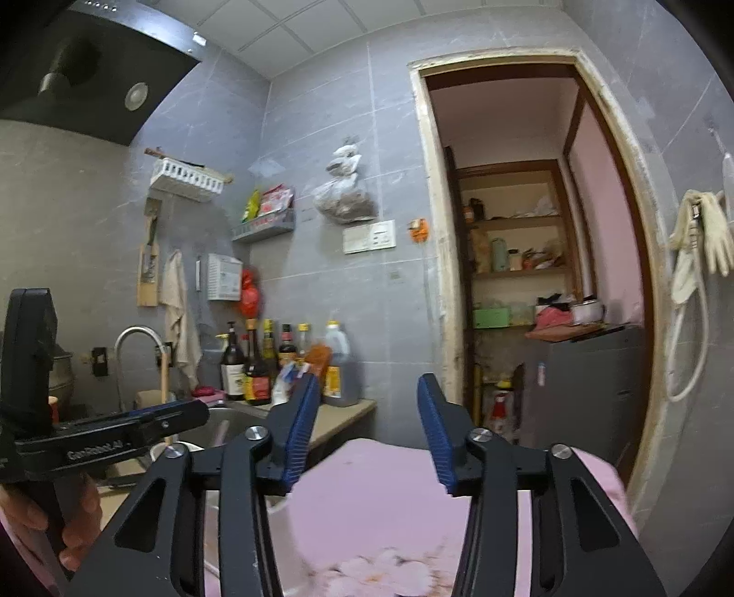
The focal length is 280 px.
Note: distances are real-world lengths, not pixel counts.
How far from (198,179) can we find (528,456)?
99.2 centimetres

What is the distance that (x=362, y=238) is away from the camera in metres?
0.866

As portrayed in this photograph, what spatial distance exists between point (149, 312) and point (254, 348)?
36.5cm

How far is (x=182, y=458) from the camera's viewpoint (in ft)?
0.211

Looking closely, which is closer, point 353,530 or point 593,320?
point 353,530

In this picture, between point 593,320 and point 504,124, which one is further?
point 504,124

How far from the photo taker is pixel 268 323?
96.1 centimetres

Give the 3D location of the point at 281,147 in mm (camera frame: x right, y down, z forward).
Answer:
(-362, -697, 1056)

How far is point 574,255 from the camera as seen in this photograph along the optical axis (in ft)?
4.991

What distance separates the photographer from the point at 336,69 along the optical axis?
0.951m

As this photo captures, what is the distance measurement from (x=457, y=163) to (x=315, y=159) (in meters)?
1.403

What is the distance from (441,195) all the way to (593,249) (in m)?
1.347

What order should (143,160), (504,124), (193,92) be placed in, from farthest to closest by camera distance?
(504,124), (193,92), (143,160)

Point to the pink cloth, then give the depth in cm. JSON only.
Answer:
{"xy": [389, 505], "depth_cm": 31.2}

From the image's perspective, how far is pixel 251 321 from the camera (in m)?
0.822

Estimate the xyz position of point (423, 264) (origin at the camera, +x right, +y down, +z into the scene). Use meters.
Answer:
(0.169, -0.121, 0.794)

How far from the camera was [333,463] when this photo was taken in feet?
1.439

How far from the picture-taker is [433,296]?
0.782 meters
